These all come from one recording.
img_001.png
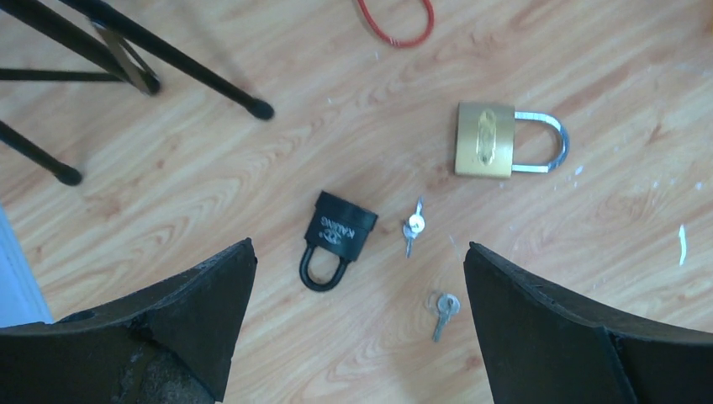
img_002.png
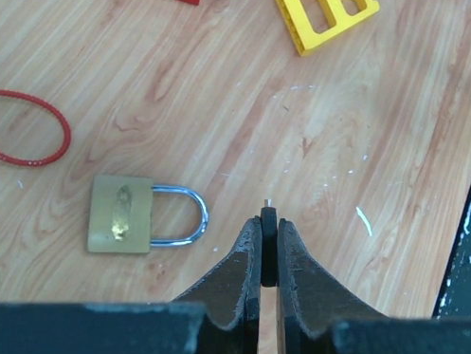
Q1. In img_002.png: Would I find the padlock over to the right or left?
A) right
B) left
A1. B) left

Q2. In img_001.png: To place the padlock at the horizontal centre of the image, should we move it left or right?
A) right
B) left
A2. B) left

